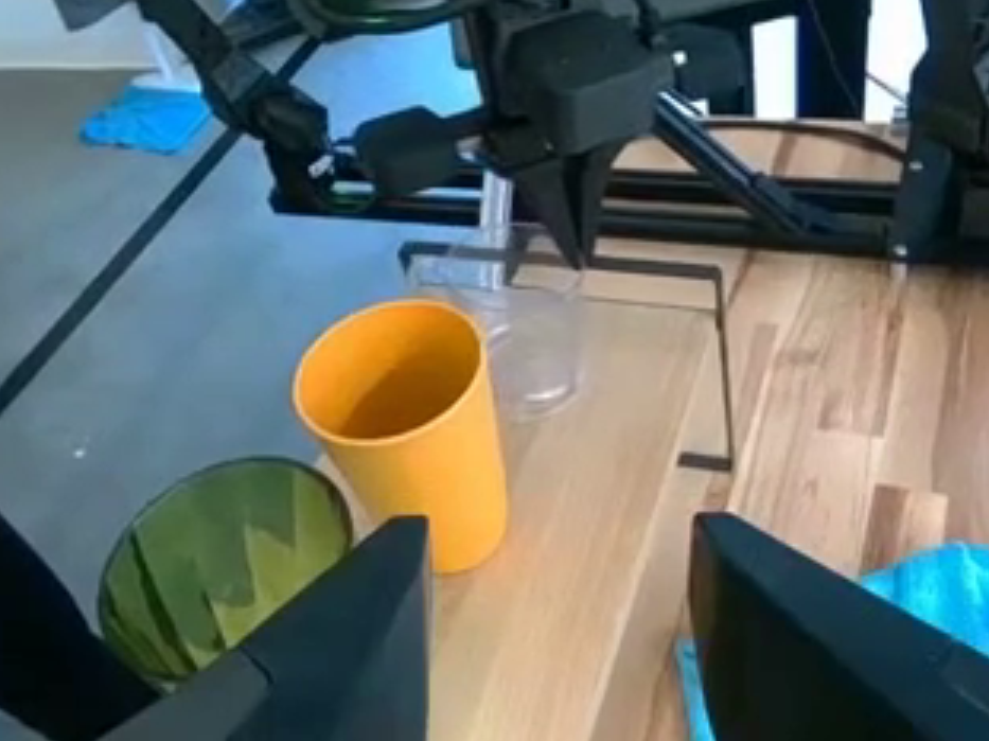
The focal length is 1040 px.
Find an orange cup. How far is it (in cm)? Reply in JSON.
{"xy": [408, 395], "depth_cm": 48.9}
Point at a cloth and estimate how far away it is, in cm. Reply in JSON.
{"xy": [154, 119], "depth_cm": 320.6}
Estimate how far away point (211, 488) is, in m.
0.378
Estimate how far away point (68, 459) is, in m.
2.205
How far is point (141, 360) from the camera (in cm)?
238.7
